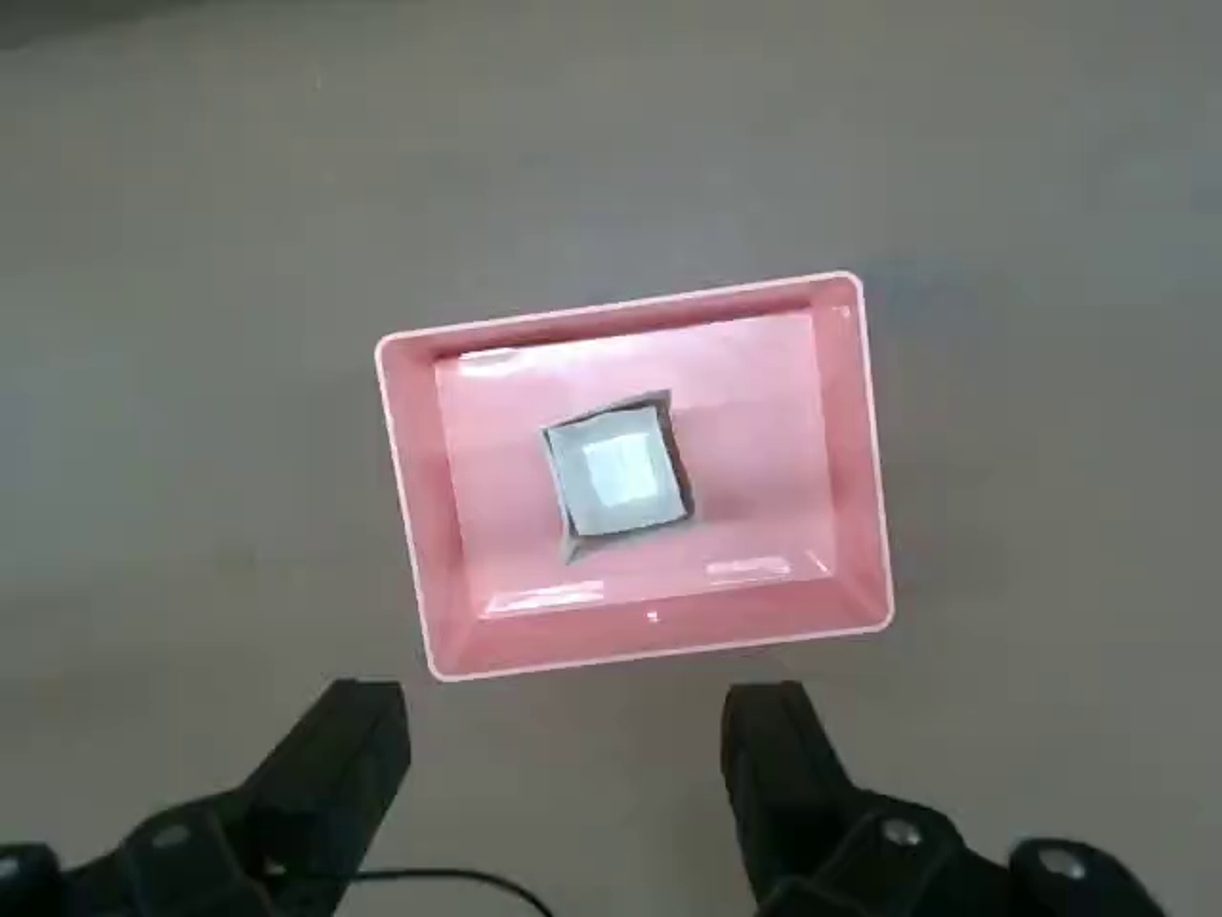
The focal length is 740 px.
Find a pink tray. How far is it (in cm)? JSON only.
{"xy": [760, 363], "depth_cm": 57.5}
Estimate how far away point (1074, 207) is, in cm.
55.4
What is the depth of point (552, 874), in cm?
63.4
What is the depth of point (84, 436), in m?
0.601
